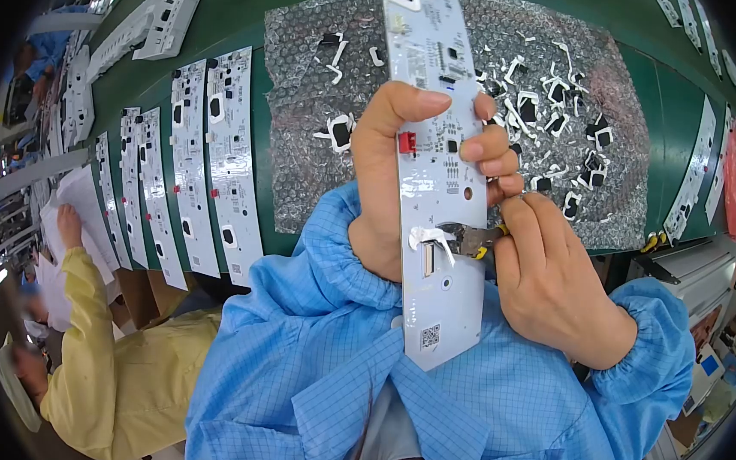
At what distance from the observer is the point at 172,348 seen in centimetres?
50.1

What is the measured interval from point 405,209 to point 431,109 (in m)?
0.05

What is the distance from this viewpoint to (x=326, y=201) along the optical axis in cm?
17.9

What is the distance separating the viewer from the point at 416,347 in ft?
0.51

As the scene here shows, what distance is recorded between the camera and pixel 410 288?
147 millimetres

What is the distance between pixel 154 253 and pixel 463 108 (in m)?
0.56

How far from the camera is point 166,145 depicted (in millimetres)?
306

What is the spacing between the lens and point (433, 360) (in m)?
0.16

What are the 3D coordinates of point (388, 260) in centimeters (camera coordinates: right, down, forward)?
(1.2, 1.8, 15.6)

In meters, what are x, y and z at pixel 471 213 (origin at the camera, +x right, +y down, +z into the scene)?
(0.068, -0.011, 0.163)

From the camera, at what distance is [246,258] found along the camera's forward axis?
0.35 m

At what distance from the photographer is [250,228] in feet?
1.08

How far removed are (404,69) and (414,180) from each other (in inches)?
2.58

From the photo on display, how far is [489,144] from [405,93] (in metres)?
0.07

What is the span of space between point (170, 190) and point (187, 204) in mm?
45

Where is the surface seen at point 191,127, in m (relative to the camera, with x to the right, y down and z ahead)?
(-0.249, -0.145, 0.290)

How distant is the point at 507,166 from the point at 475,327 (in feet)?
0.40

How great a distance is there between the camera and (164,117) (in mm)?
290
